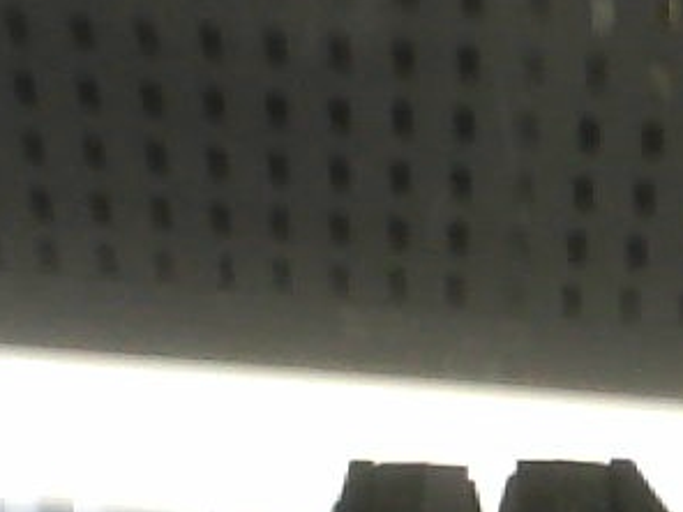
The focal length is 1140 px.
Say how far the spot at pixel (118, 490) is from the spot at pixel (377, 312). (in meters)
0.085 m
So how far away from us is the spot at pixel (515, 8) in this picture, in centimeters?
26.9 cm
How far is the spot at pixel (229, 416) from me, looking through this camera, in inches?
12.9 in
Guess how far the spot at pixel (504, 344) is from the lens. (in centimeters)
31.1 cm
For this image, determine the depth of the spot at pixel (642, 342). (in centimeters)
30.4 cm
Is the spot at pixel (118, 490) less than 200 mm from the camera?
No
